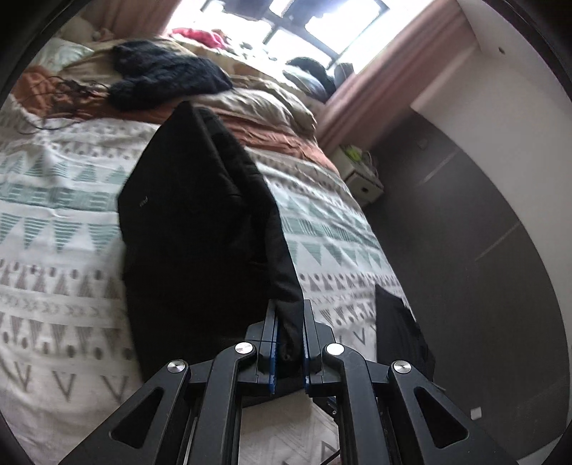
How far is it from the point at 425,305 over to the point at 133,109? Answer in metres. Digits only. 1.904
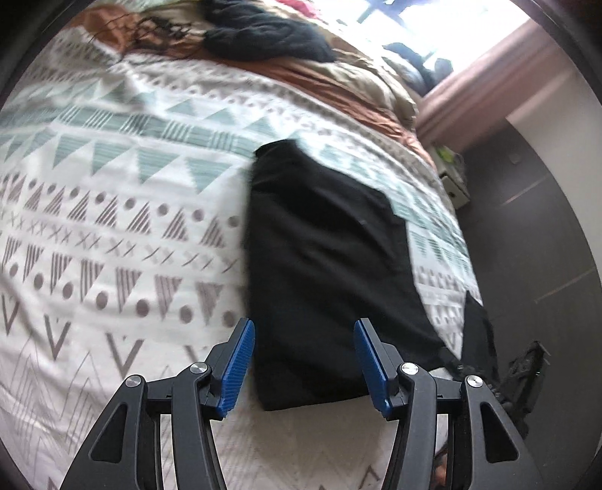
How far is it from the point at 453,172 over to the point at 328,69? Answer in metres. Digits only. 1.229
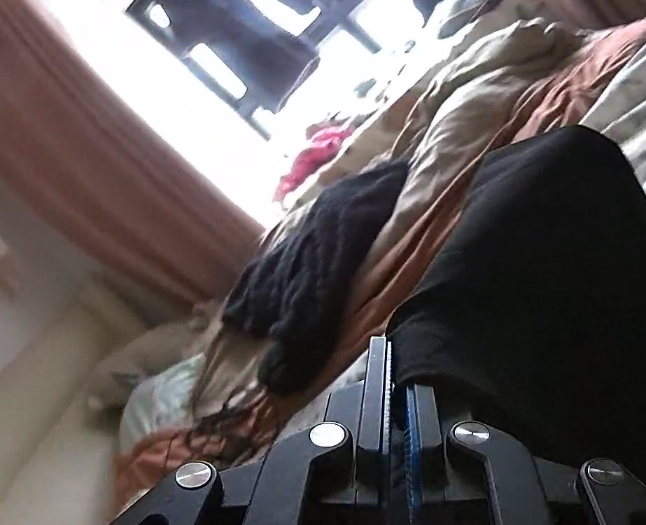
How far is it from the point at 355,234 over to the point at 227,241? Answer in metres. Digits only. 0.840
